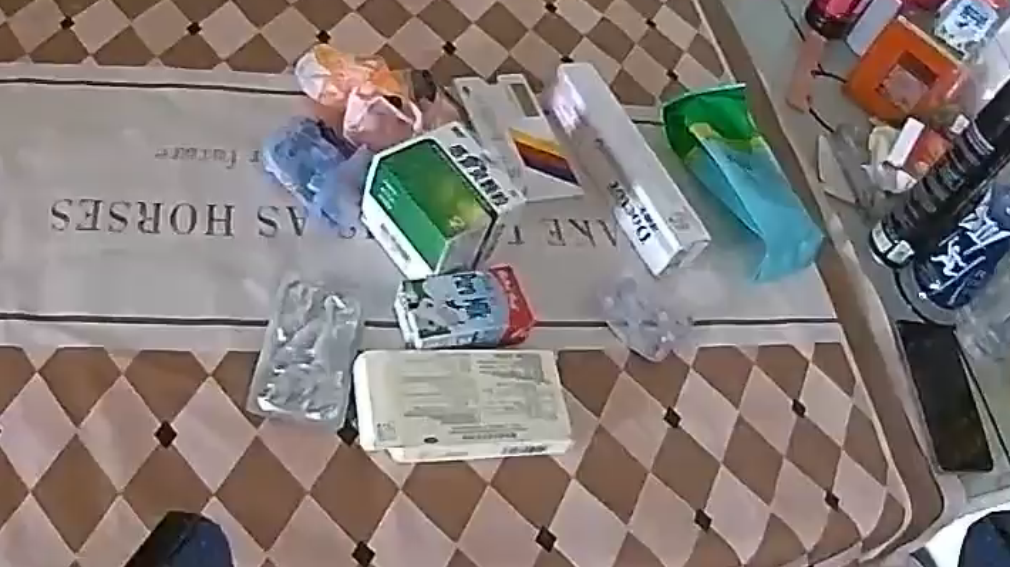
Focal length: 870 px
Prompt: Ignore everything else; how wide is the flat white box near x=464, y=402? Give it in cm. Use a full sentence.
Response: To fit around the flat white box near x=464, y=402, the fingers should spread 7.5 cm.

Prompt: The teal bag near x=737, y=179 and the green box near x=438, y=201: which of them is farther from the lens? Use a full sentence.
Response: As for the teal bag near x=737, y=179 and the green box near x=438, y=201, the farther away is the teal bag.

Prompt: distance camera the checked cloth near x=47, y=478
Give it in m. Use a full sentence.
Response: The distance from the camera to the checked cloth near x=47, y=478 is 0.437 m.

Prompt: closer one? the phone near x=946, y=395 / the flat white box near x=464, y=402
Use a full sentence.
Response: Between the flat white box near x=464, y=402 and the phone near x=946, y=395, the nearer to the camera turns out to be the flat white box.

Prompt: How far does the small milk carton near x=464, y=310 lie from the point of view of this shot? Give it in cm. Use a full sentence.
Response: The small milk carton near x=464, y=310 sits 57.9 cm from the camera.

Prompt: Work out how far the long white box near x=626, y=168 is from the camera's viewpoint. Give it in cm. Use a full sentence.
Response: The camera sees the long white box near x=626, y=168 at a depth of 70.9 cm.

